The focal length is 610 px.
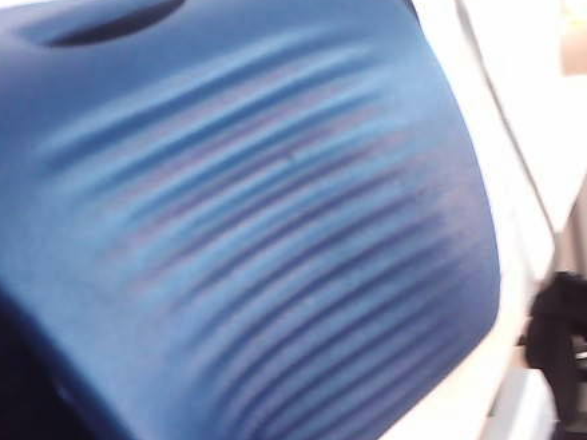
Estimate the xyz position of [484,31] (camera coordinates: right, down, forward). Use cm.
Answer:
(13.9, -13.7, 44.9)

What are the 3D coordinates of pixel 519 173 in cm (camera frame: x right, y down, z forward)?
(18.8, -3.9, 51.3)

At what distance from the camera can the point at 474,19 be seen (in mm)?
426

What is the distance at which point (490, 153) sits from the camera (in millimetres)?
448

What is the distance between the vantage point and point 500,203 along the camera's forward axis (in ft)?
1.534

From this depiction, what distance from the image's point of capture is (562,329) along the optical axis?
2.453m

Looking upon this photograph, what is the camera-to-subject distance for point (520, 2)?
0.553m

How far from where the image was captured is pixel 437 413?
1.079 feet

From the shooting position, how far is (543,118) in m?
0.615

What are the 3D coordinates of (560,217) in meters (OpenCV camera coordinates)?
(0.287, -0.003, 0.662)

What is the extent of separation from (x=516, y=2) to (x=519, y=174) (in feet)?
0.510

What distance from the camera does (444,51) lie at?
372 millimetres

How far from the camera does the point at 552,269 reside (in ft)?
1.925
